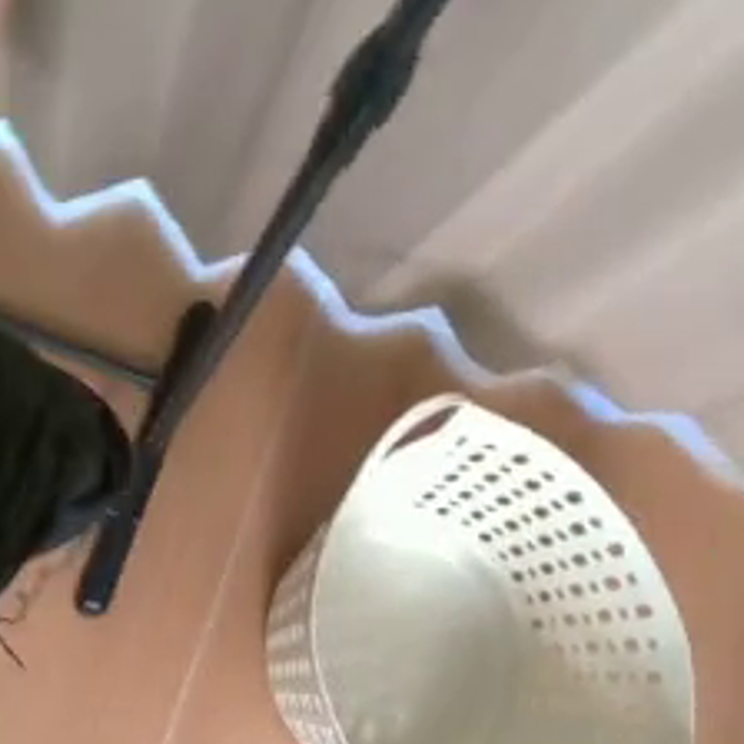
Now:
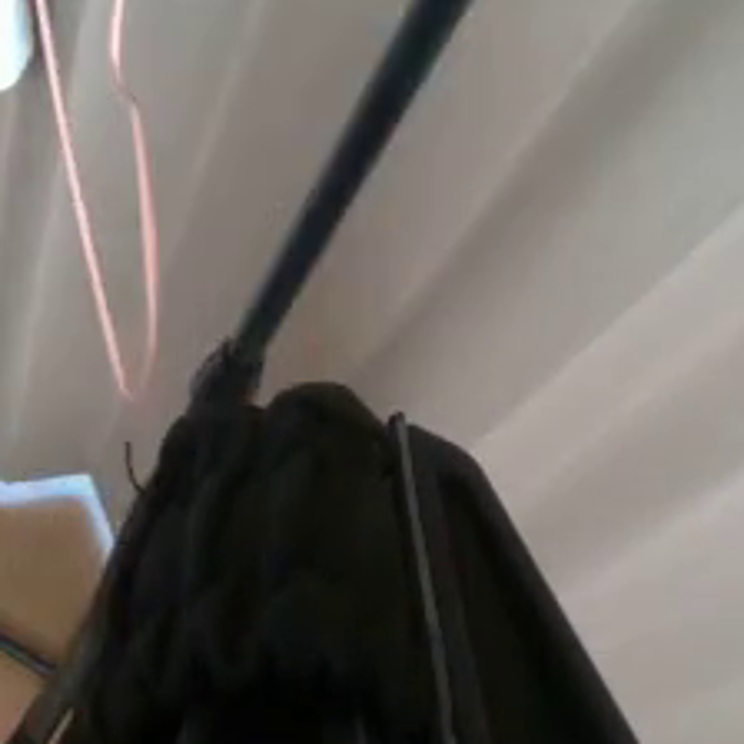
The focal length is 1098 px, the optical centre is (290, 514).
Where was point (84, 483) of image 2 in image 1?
[142, 188]
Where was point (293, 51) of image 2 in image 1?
out of view
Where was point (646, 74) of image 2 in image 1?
out of view
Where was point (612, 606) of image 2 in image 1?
[737, 243]
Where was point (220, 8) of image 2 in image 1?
out of view
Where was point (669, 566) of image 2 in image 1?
out of view
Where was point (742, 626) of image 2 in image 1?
out of view
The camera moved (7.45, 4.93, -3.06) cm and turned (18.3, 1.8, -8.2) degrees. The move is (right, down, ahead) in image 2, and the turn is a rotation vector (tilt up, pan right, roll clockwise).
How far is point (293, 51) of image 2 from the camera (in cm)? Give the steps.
Same point in image 1: out of view, so can't triangulate
Depth ≈ 75.4 cm
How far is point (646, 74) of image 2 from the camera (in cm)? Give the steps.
Same point in image 1: out of view, so can't triangulate
Depth ≈ 66.7 cm
